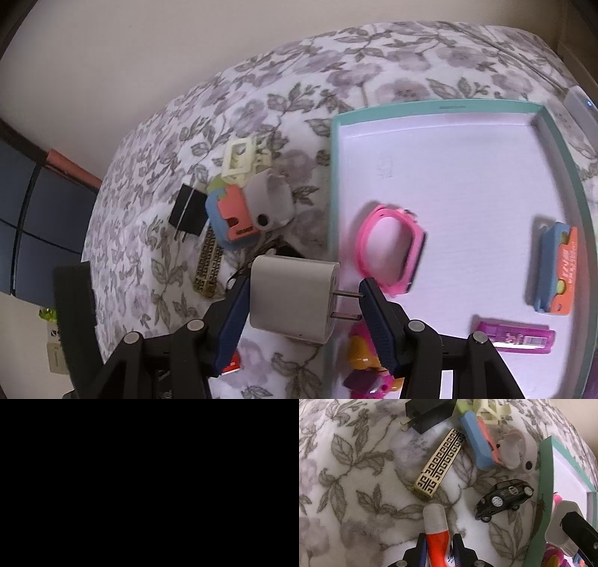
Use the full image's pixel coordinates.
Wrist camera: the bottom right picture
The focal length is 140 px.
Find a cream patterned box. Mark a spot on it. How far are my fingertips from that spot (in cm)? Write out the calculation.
Where the fingertips would meet: pixel (438, 538), depth ≈ 13.1 cm
Cream patterned box: pixel (440, 463), depth ≈ 13.0 cm
Ahead = object depth − fingertip depth = 13.0 − 13.1 = -0.1 cm
Right of the fingertips ≈ 0.2 cm
Down from the fingertips ≈ -7.2 cm
Straight-line distance = √(ahead² + right² + down²) = √((-0.1)² + 0.2² + (-7.2)²) = 7.2 cm
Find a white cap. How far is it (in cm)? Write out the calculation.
Location: (438, 527)
Opposite edges: (423, 520), (445, 516)
Size in pixels = √((445 − 423)² + (520 − 516)²) = 22 px
Real size ≈ 1.9 cm
Distance = focal length × real size / size in pixels = 140 × 1.9 / 22 = 12.1 cm
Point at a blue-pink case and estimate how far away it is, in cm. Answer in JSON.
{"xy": [481, 441], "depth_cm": 12.9}
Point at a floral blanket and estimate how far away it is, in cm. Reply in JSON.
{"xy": [325, 459], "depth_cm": 12.1}
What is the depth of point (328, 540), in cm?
11.0
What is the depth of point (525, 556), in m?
0.142
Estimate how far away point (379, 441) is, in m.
0.135
